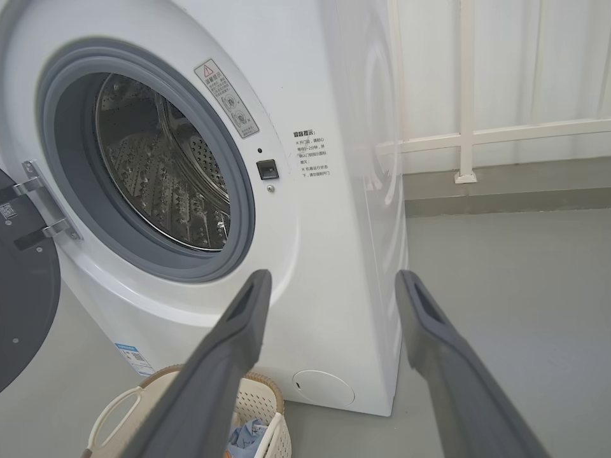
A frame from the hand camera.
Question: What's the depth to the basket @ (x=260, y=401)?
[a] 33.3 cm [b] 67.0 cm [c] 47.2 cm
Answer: c

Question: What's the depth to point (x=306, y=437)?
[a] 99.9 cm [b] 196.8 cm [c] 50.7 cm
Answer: c

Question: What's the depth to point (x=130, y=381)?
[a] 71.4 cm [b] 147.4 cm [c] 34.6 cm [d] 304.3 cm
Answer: a

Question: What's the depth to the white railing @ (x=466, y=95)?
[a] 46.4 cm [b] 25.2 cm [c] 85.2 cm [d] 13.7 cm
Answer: c

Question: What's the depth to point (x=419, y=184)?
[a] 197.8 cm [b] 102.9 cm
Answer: b

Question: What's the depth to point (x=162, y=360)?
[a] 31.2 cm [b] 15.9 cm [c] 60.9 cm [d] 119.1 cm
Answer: c

